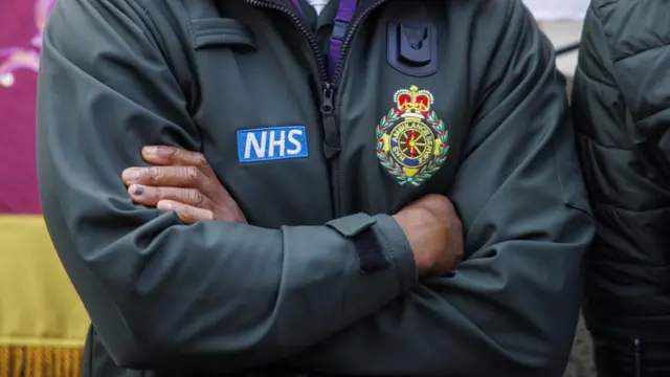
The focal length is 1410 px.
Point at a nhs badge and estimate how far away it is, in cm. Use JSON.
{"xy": [272, 143], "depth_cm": 167.2}
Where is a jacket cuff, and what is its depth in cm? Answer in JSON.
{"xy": [397, 250], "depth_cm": 161.9}
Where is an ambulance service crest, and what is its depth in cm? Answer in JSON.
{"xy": [411, 138], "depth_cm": 170.1}
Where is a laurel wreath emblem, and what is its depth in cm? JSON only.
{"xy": [399, 168], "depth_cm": 170.0}
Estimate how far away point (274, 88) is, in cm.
169.1
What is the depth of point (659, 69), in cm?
167.0
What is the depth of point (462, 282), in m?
1.639
